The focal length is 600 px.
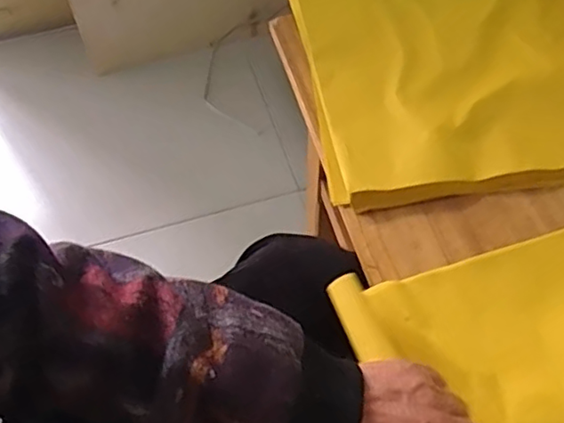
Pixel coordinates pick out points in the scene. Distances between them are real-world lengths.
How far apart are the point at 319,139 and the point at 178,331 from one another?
29.1 cm

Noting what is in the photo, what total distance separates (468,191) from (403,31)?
202 millimetres

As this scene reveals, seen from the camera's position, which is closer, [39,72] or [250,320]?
[250,320]

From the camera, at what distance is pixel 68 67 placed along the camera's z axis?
3.980 ft

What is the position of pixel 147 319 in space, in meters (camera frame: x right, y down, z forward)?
(-0.071, 0.056, 0.320)

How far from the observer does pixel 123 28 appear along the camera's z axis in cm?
117.6

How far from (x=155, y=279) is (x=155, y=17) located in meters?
0.957

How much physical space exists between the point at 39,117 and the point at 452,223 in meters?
0.867

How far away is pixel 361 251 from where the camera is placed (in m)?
0.498

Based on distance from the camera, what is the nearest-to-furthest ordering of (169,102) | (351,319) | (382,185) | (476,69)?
1. (351,319)
2. (382,185)
3. (476,69)
4. (169,102)

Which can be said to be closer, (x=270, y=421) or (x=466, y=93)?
(x=270, y=421)

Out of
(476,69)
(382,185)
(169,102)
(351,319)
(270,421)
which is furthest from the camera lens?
(169,102)

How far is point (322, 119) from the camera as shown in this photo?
22.55 inches

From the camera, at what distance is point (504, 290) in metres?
0.473

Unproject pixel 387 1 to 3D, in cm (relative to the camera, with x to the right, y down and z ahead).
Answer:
(11.7, -23.2, 65.8)

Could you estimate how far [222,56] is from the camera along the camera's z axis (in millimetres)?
1218

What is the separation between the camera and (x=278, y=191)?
42.71 inches

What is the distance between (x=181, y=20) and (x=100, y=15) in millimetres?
160

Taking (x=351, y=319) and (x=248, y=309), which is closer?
(x=248, y=309)

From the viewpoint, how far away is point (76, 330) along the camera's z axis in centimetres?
30.6

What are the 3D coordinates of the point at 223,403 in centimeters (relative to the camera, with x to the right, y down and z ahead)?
(-3.1, 10.0, 32.2)

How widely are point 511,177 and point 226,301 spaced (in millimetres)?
298

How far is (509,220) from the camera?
0.510 m
